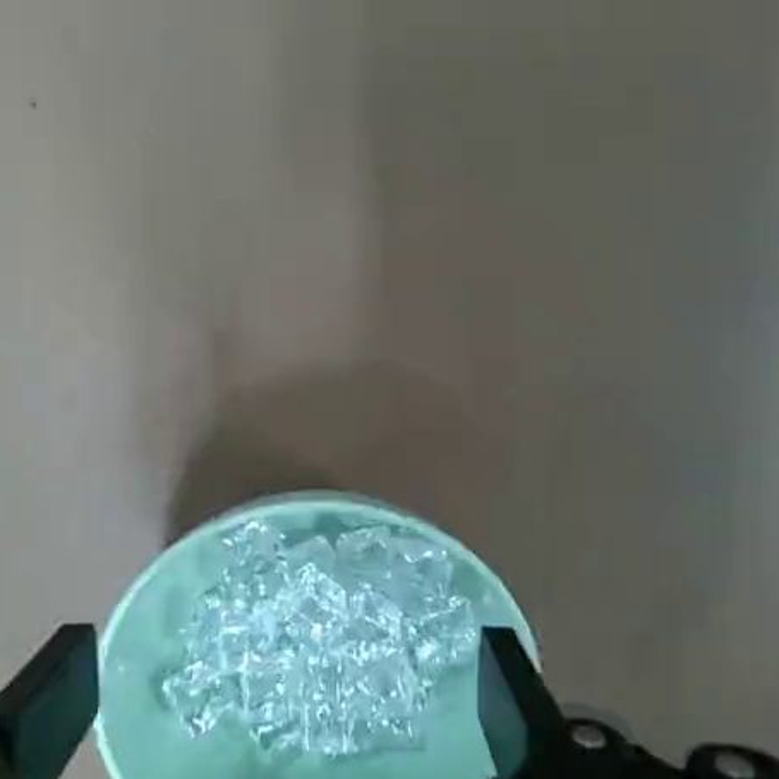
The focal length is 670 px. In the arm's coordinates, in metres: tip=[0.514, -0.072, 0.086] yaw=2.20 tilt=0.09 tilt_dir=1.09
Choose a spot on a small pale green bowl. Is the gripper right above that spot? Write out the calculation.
Small pale green bowl: pixel (174, 776)
Going straight down, the gripper lands at: (297, 534)
Gap right in the image ≈ -0.043 m
Gap up in the image ≈ -0.081 m
Image right, in the arm's axes = (cos(yaw), sin(yaw)) = (cos(2.20), sin(2.20)) = (-0.589, 0.808)
Image up, in the arm's axes = (-sin(yaw), cos(yaw)) = (-0.808, -0.589)
Move = gap right × image right + gap up × image up = -0.043 × (-0.589, 0.808) + (-0.081) × (-0.808, -0.589) = (0.091, 0.013) m
New position = tip + move = (0.514, -0.072) + (0.091, 0.013) = (0.605, -0.059) m
Length of the move = √(0.091² + 0.013²) = 0.092 m
Lined up (within 0.02 m)? 0.092 ≥ 0.02, so no
